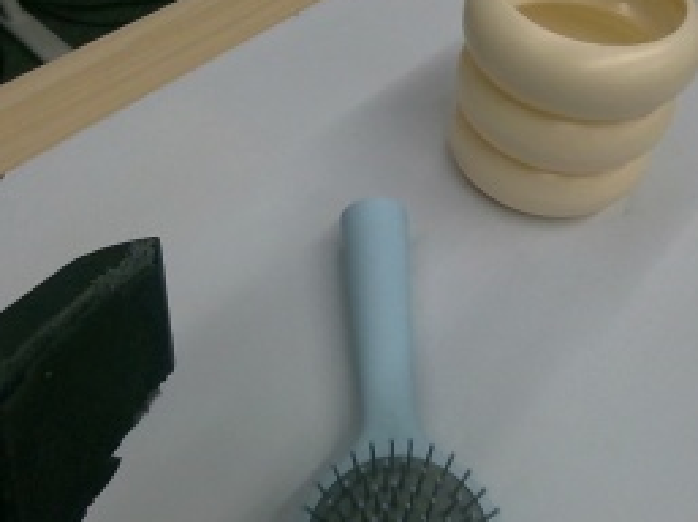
1. longest dimension the handle
Answer in millimeters.
102 millimeters
2. Judging by the image, how wide do you think the handle is, in millimeters?
24 millimeters
3. How far does the handle lie from the point of view of this shot, in millimeters?
263 millimeters
